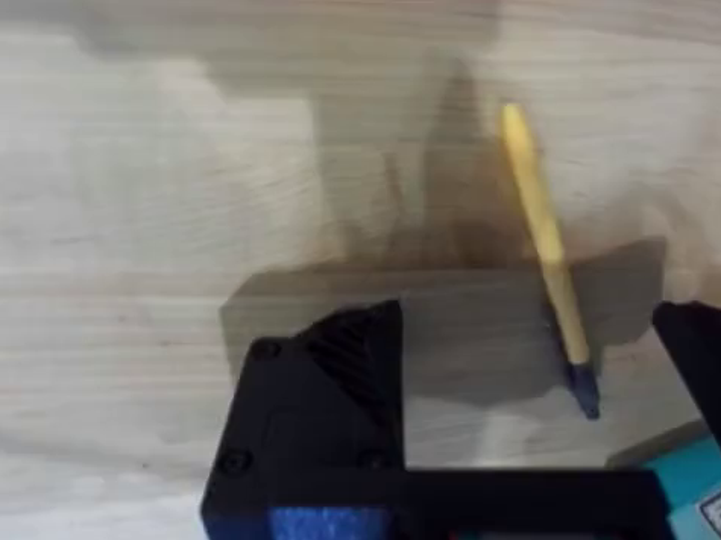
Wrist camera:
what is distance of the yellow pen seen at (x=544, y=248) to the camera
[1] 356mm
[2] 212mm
2
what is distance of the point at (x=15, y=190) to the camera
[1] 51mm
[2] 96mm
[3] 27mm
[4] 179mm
4
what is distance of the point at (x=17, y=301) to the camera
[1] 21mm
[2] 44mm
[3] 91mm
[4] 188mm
4
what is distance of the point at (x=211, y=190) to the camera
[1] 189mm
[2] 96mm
1
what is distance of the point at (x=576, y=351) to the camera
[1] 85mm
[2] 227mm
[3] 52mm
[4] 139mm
2
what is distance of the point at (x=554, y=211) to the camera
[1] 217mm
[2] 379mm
1
